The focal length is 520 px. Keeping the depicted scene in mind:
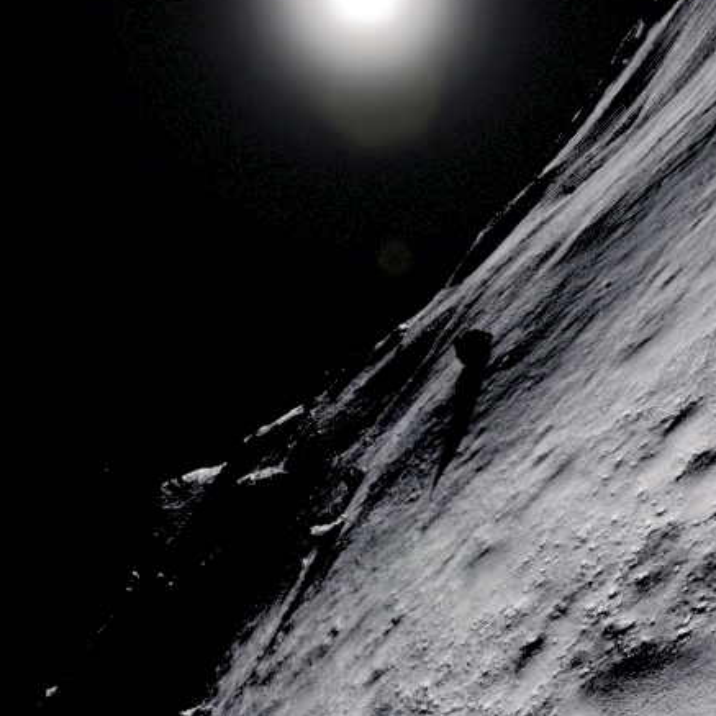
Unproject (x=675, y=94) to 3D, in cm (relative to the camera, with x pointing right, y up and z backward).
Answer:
(1818, 1507, -2760)

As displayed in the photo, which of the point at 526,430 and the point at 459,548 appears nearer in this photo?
the point at 459,548

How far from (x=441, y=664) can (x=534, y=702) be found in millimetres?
2190

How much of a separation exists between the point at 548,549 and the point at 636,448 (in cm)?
153

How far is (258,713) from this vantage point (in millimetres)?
12885

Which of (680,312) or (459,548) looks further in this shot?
(459,548)

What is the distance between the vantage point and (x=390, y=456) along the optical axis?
22.9 meters

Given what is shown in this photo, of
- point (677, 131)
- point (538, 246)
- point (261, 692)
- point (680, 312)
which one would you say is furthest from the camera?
point (538, 246)

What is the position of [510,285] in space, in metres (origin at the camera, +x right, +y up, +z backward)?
(7.56, 3.59, -24.94)

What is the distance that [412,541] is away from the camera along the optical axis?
463 inches

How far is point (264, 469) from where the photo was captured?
53.1m

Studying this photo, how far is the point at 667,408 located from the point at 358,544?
1275 centimetres

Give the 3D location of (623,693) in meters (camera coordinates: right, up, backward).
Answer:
(1.76, -2.19, -3.43)

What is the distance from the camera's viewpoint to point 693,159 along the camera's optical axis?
13210 mm

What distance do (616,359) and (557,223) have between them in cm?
2090

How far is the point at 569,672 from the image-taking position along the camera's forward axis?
4.09 meters

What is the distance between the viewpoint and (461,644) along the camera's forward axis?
20.1 feet

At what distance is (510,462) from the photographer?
9956 millimetres

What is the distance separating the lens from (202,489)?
2614 inches

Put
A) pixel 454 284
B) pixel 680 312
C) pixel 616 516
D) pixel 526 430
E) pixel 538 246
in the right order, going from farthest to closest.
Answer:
pixel 454 284 → pixel 538 246 → pixel 526 430 → pixel 680 312 → pixel 616 516

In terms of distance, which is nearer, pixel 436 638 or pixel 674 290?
pixel 436 638

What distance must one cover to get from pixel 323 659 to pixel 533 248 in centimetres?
2281

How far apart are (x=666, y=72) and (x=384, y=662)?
45.2 meters
